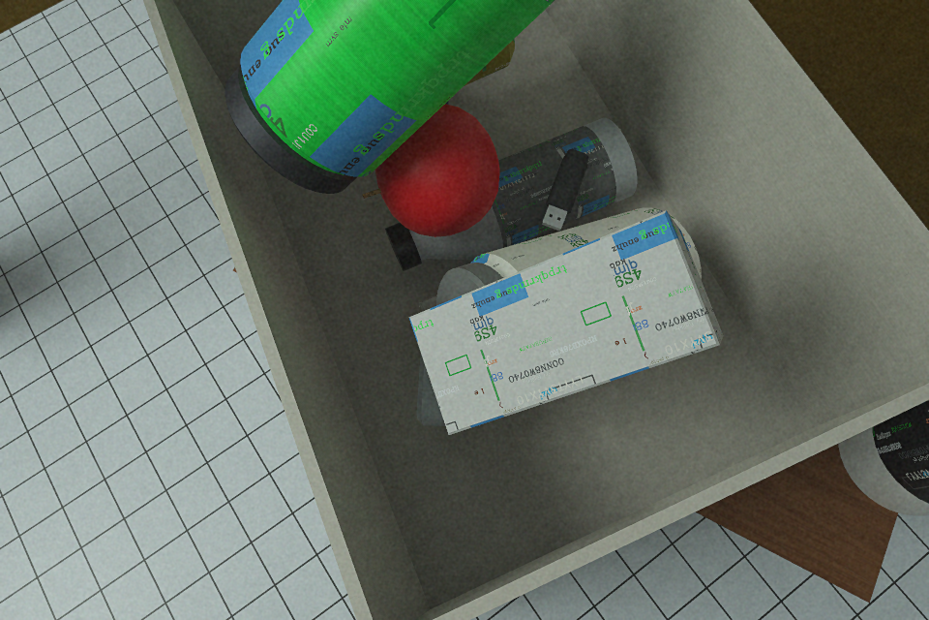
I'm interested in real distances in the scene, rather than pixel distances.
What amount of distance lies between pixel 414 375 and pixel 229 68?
0.247 meters

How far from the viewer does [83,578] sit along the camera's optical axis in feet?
1.313

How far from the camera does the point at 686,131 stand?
401mm

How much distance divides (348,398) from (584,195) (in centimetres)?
19.6

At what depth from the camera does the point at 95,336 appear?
17.89 inches

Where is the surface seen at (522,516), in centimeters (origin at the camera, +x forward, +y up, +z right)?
(39.6, -12.2, 3.4)

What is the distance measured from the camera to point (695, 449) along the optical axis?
0.405 metres

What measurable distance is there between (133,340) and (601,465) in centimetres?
31.8

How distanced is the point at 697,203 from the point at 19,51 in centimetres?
54.2

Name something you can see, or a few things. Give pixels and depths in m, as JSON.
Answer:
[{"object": "box", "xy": [567, 325], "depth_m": 0.225}, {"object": "jar", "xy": [359, 77], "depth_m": 0.278}]

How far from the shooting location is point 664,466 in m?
0.402

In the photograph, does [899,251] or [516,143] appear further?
[516,143]

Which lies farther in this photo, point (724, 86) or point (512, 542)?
point (512, 542)

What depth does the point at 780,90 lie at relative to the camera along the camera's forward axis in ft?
1.010

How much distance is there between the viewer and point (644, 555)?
0.389 metres

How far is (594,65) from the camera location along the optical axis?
1.588 feet

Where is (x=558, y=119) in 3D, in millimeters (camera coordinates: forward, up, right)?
(492, 139, 69)

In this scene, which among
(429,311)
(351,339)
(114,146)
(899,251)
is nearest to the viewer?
(429,311)
